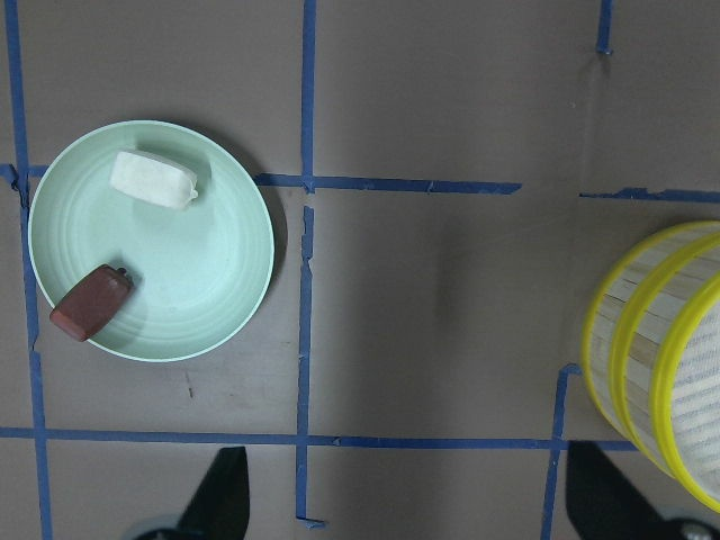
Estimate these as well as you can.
From the camera's point of view, is the point at (620, 35) more than 1 meter away?
No
For this image, determine the depth of the point at (460, 318). (in meters) Just the number.
0.473
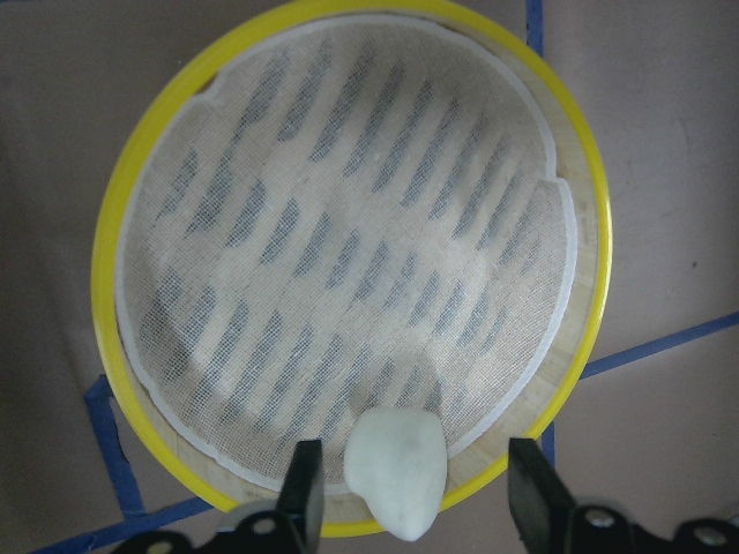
From the camera's point of view, is the point at (252, 429) more than 0.4 meters away?
No
For this image, determine the depth of the point at (434, 87). (in meters) Just the number.
0.226
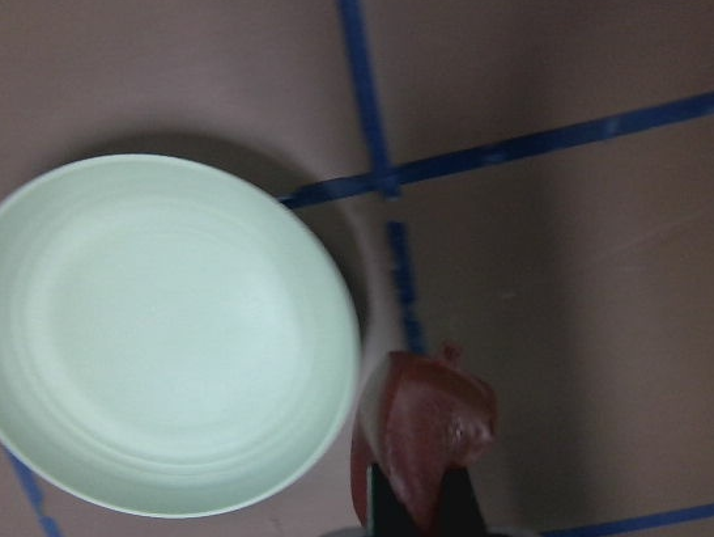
From the camera's point of view, is the point at (411, 191) more than 0.1 meters away?
Yes
For this image, determine the depth of the point at (436, 159). (in meters) Just the number.
0.287
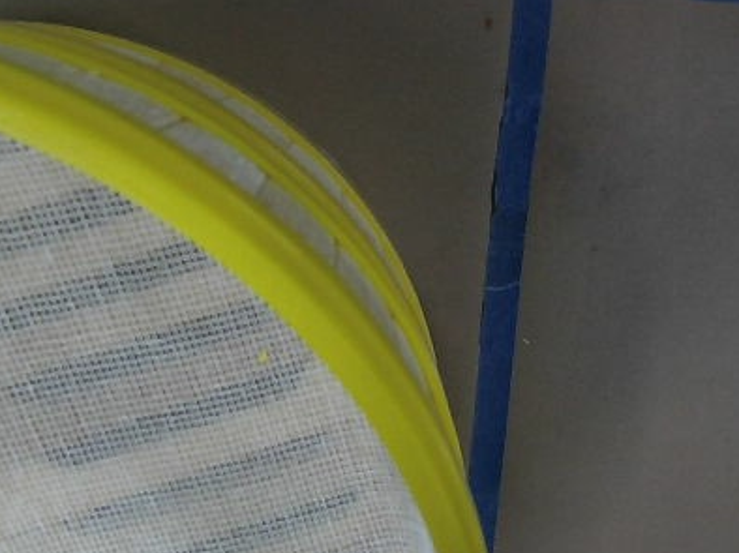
From the camera's point of view, is the point at (559, 165) more than 0.31 meters away?
No
For this image, determine the depth of the point at (55, 23). (in meters) Just the number.
0.223
